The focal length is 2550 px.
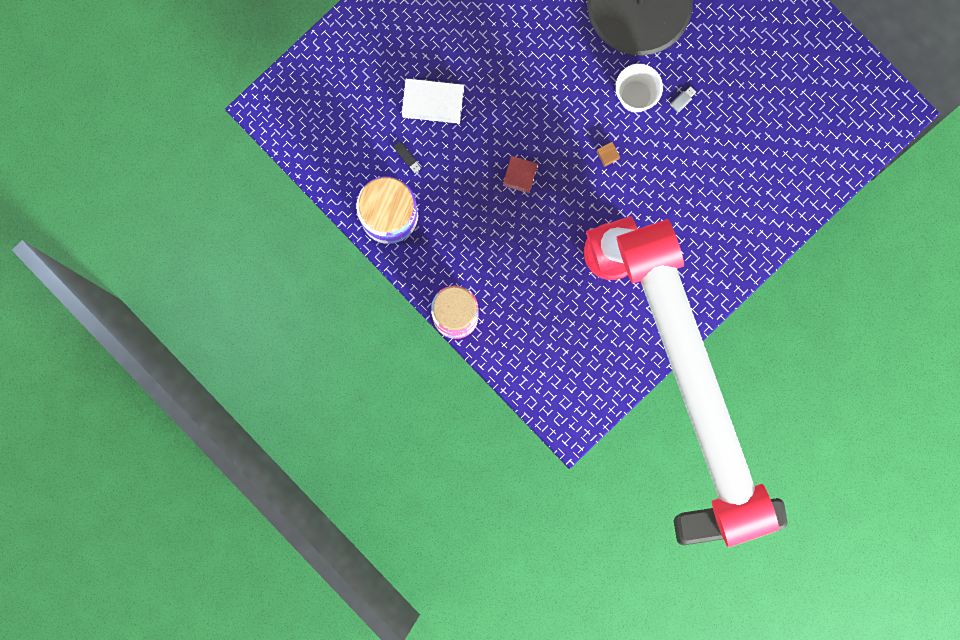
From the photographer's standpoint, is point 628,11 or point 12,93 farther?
point 12,93

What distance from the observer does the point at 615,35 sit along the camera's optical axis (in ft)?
12.51

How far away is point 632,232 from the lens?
3217 mm

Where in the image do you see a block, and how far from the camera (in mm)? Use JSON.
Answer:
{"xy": [432, 101], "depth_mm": 3779}

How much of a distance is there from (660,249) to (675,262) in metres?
0.03

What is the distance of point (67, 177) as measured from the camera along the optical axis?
14.874ft

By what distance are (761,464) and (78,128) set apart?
4.431 feet

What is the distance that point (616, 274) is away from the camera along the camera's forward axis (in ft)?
12.36

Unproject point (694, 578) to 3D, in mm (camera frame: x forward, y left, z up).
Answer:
(4479, -377, -454)

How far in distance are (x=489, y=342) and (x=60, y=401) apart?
3.417 ft

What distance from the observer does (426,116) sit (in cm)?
378.6

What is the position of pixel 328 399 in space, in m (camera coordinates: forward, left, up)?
(4.503, 0.268, -0.140)

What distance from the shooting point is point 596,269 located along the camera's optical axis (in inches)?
148.33

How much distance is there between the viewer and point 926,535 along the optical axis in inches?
176.55

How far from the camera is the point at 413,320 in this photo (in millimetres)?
4514

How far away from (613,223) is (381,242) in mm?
362

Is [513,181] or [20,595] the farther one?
[20,595]

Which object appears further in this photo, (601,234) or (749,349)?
(749,349)
